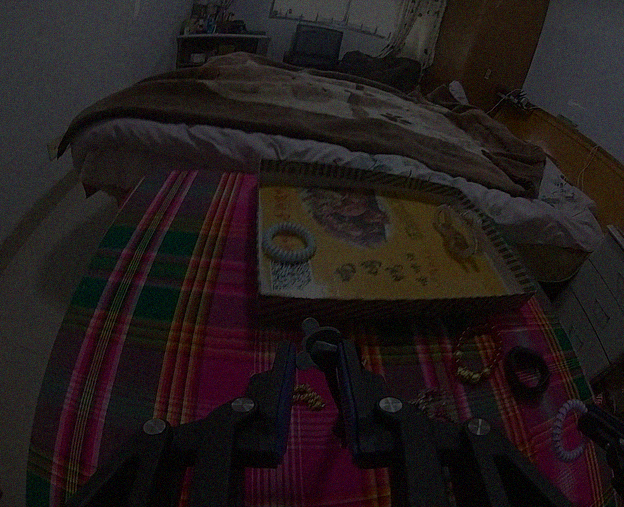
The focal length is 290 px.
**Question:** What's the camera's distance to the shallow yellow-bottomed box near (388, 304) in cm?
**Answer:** 23.1

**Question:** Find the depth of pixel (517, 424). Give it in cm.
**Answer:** 18.3

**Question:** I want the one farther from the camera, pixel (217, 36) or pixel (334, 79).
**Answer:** pixel (217, 36)

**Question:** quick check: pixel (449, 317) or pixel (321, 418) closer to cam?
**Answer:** pixel (321, 418)

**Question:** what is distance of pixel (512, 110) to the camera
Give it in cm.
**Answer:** 158.8

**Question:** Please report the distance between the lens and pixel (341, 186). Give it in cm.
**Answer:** 41.2

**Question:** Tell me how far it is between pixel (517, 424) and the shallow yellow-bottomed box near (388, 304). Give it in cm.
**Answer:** 17.6

